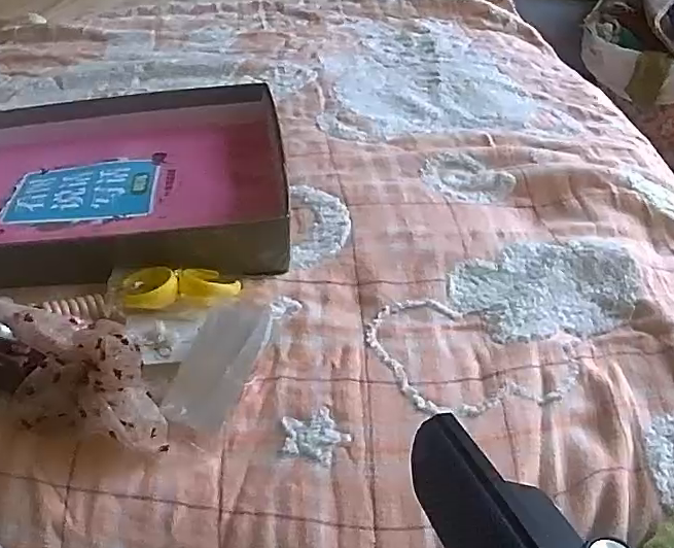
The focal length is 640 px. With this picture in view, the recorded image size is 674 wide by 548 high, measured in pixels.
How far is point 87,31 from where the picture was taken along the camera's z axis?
2.574ft

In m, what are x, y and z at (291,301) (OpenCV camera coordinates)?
(-0.028, 0.017, 0.391)

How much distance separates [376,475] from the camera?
302mm

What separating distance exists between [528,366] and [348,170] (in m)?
0.23

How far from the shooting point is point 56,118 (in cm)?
53.7

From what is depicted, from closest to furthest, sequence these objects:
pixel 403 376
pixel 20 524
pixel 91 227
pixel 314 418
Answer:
pixel 20 524 → pixel 314 418 → pixel 403 376 → pixel 91 227

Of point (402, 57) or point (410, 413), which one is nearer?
point (410, 413)

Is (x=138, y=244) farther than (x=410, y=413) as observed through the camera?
Yes

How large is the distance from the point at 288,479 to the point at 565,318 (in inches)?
8.07

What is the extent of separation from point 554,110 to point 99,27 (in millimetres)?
616

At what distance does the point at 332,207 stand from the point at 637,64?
1279 mm

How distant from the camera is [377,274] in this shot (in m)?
0.41

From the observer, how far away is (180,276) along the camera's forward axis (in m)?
0.37

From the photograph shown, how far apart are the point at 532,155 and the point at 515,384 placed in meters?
0.24

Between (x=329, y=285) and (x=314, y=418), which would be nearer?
(x=314, y=418)

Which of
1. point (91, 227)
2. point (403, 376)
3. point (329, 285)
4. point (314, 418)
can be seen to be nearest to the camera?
point (314, 418)

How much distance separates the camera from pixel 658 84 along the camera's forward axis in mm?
1346

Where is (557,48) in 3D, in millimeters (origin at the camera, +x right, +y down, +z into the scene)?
(675, -623, 1690)

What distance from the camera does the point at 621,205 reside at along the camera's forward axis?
0.47 m

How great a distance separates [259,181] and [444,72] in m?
0.31

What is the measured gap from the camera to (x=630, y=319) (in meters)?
0.39

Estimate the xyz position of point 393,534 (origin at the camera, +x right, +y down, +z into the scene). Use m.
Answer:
(0.032, 0.121, 0.283)

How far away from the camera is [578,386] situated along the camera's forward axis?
0.35 m
